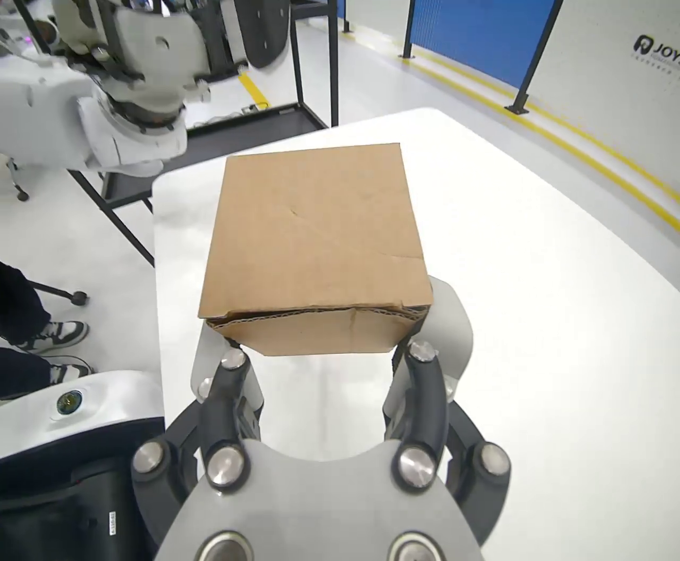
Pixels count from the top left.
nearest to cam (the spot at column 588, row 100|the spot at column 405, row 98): The spot at column 588, row 100.
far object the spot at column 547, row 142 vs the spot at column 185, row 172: The spot at column 547, row 142.
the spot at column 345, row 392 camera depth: 0.24 meters.
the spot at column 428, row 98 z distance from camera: 1.94 meters.
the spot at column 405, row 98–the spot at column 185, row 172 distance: 2.12 meters.
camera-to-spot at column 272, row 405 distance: 0.24 meters.
